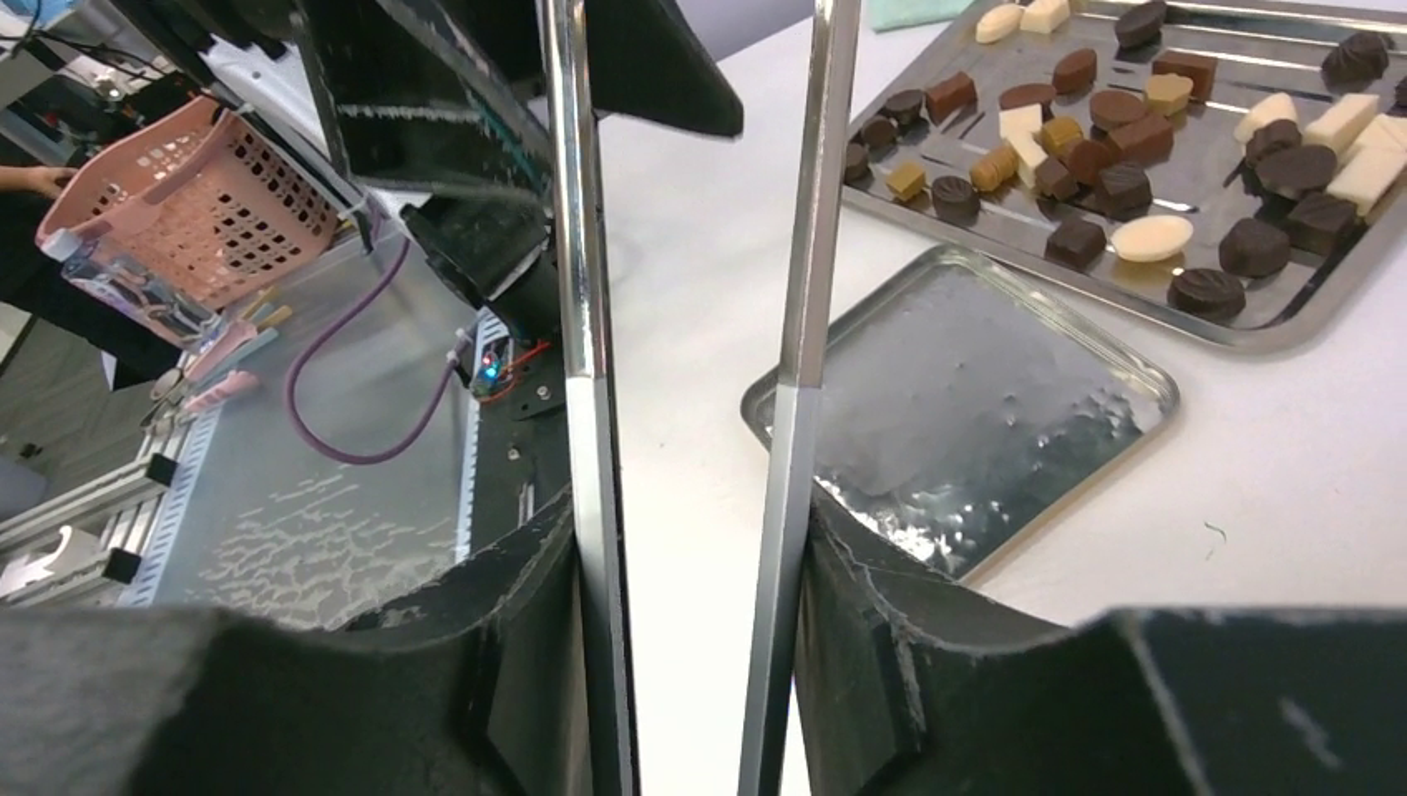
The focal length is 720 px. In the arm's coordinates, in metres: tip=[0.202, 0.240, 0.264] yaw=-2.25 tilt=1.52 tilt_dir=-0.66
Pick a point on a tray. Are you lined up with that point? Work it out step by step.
Tray: pixel (989, 402)
Where the gripper would land if lowered straight down: (902, 726)
Error right in the image: about 0.078 m
Error up in the image: about 0.166 m
Image right, in the arm's axes = (cos(yaw), sin(yaw)) = (cos(-2.25), sin(-2.25)) = (-0.628, -0.778)
Image up, in the arm's axes = (-sin(yaw), cos(yaw)) = (0.778, -0.628)
Move = error right * image right + error up * image up = 0.078 * (-0.628, -0.778) + 0.166 * (0.778, -0.628) = (0.080, -0.165) m
Target = tip + move = (0.202, 0.240) + (0.080, -0.165) = (0.282, 0.075) m
Length of the move = sqrt(0.080^2 + (-0.165)^2) = 0.183 m
Lined up (within 0.02 m)? 0.183 >= 0.02, so no
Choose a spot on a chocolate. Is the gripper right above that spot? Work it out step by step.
Chocolate: pixel (1253, 249)
Where the gripper would land if lowered straight down: (902, 726)
Error right in the image: about 0.225 m
Error up in the image: about 0.214 m
Image right, in the arm's axes = (cos(yaw), sin(yaw)) = (cos(-2.25), sin(-2.25)) = (-0.628, -0.778)
Image up, in the arm's axes = (-sin(yaw), cos(yaw)) = (0.778, -0.628)
Move = error right * image right + error up * image up = 0.225 * (-0.628, -0.778) + 0.214 * (0.778, -0.628) = (0.025, -0.309) m
Target = tip + move = (0.202, 0.240) + (0.025, -0.309) = (0.227, -0.069) m
Length of the move = sqrt(0.025^2 + (-0.309)^2) = 0.310 m
Lined up (within 0.02 m)? 0.310 >= 0.02, so no
